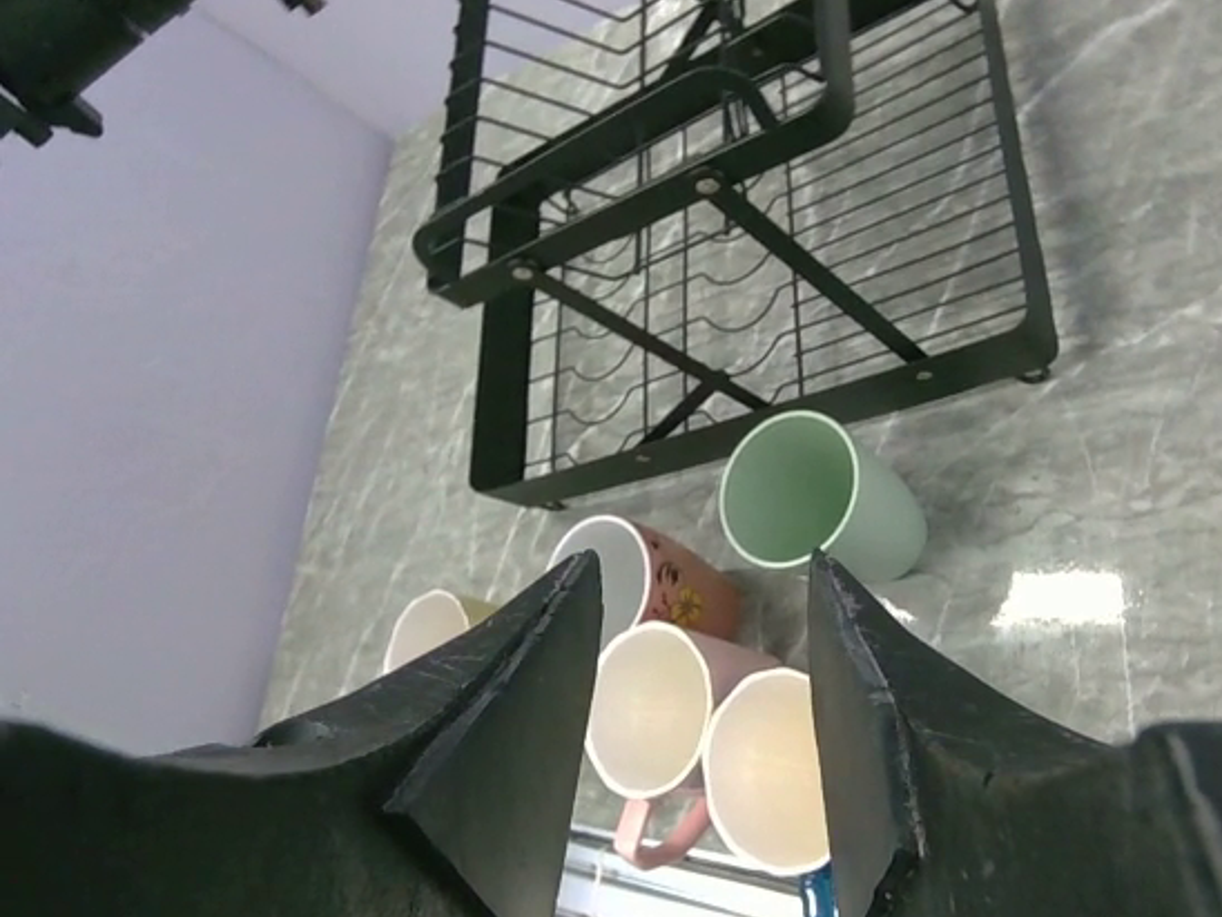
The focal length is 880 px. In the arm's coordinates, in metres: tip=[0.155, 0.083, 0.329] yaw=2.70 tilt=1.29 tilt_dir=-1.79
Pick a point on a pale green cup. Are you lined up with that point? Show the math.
Pale green cup: pixel (806, 489)
Where the gripper would land if lowered straight down: (1156, 704)
Offset right in the image ≈ -0.145 m
Offset up in the image ≈ 0.114 m
Image right, in the arm's axes = (cos(yaw), sin(yaw)) = (cos(2.70), sin(2.70)) = (-0.904, 0.427)
Image up, in the arm's axes = (-sin(yaw), cos(yaw)) = (-0.427, -0.904)
Move = offset right · image right + offset up · image up = -0.145 · (-0.904, 0.427) + 0.114 · (-0.427, -0.904) = (0.082, -0.165) m
Target = tip + move = (0.155, 0.083) + (0.082, -0.165) = (0.237, -0.082) m
Distance to move = √(0.082² + (-0.165)²) = 0.184 m
Lined up (within 0.02 m)? 0.184 ≥ 0.02, so no
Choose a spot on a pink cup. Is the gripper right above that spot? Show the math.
Pink cup: pixel (661, 683)
Where the gripper would land if lowered straight down: (1156, 704)
Offset right in the image ≈ -0.217 m
Offset up in the image ≈ 0.014 m
Image right, in the arm's axes = (cos(yaw), sin(yaw)) = (cos(2.70), sin(2.70)) = (-0.904, 0.427)
Image up, in the arm's axes = (-sin(yaw), cos(yaw)) = (-0.427, -0.904)
Move = offset right · image right + offset up · image up = -0.217 · (-0.904, 0.427) + 0.014 · (-0.427, -0.904) = (0.190, -0.105) m
Target = tip + move = (0.155, 0.083) + (0.190, -0.105) = (0.345, -0.022) m
Distance to move = √(0.190² + (-0.105)²) = 0.217 m
Lined up (within 0.02 m)? 0.217 ≥ 0.02, so no
